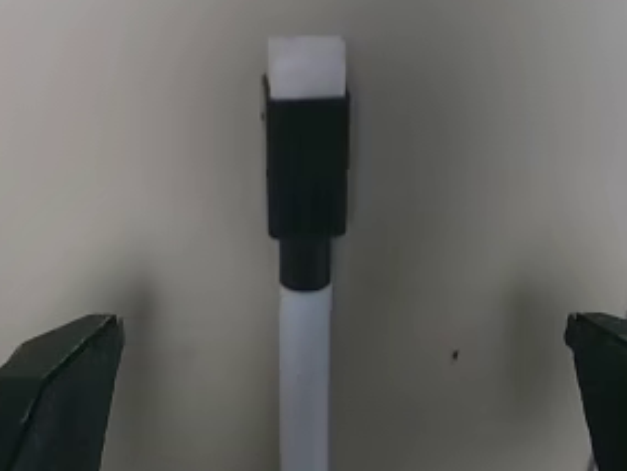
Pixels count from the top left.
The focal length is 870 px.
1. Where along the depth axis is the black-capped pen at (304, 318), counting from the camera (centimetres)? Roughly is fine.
15
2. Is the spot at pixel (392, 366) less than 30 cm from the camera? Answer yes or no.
Yes
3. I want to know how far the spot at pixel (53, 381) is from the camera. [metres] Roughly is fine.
0.10
